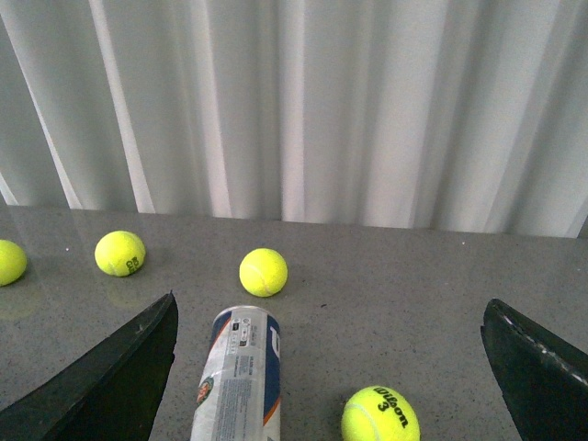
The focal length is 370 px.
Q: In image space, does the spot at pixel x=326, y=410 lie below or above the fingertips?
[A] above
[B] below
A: [B] below
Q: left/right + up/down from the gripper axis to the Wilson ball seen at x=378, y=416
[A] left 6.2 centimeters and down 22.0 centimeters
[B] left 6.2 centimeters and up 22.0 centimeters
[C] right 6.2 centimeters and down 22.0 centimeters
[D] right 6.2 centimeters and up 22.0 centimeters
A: [C] right 6.2 centimeters and down 22.0 centimeters
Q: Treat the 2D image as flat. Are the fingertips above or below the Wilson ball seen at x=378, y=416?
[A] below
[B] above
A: [B] above
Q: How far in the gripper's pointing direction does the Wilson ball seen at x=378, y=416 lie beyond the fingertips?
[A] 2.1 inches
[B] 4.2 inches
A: [B] 4.2 inches
